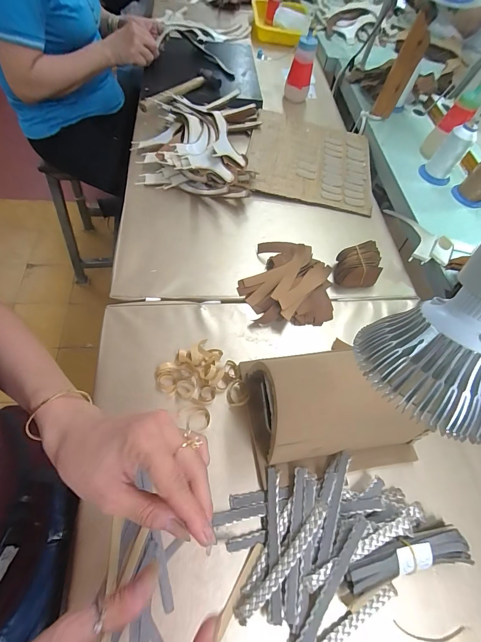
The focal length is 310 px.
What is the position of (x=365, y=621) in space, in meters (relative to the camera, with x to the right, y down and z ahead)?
(0.128, 0.307, 0.313)

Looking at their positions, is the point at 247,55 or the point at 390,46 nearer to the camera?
the point at 247,55

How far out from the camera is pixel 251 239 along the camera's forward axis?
22.18 inches

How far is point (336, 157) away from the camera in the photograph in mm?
691

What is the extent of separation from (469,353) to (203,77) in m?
0.827

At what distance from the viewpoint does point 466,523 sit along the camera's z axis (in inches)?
14.57

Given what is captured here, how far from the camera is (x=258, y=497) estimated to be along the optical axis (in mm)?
354

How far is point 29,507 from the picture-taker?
344 millimetres

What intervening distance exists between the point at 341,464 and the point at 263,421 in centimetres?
10.4

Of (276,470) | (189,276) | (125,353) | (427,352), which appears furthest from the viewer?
(189,276)

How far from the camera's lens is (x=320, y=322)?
48.3 cm

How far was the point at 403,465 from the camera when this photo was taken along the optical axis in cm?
39.4

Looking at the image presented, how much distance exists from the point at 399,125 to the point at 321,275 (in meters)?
0.541

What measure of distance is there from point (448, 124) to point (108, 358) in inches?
31.64

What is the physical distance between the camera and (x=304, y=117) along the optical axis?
744mm

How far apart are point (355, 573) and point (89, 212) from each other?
1431mm

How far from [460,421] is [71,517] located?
441 millimetres

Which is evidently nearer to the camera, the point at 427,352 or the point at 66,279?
the point at 427,352

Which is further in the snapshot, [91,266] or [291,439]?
[91,266]

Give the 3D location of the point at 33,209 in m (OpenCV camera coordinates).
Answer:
(-0.904, -0.487, 1.335)

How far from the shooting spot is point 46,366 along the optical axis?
294 millimetres

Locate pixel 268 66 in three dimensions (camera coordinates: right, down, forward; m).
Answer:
(0.068, -0.618, 0.744)

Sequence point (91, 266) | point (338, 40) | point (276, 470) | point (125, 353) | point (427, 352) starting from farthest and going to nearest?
point (91, 266) > point (338, 40) > point (125, 353) > point (276, 470) > point (427, 352)
